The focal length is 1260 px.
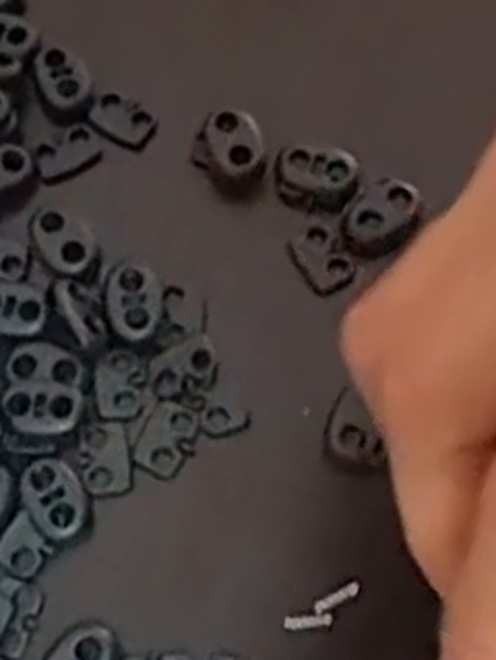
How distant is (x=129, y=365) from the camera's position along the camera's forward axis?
0.32 meters

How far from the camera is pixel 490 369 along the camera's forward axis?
198 millimetres

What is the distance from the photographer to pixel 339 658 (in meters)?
0.30

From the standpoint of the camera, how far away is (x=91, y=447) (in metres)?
0.31

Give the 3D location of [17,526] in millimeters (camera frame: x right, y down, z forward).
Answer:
(-55, 47, 304)

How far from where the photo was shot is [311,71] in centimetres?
42.2

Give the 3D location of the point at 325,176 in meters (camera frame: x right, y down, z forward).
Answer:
(0.021, -0.041, 0.334)

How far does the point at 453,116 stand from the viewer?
413mm

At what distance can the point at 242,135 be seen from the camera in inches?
13.14

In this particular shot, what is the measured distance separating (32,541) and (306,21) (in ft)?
0.66

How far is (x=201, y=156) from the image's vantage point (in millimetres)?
340

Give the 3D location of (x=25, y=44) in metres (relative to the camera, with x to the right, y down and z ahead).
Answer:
(-0.062, -0.079, 0.345)

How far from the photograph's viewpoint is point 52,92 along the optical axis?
1.133 feet

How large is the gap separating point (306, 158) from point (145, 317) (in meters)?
0.06
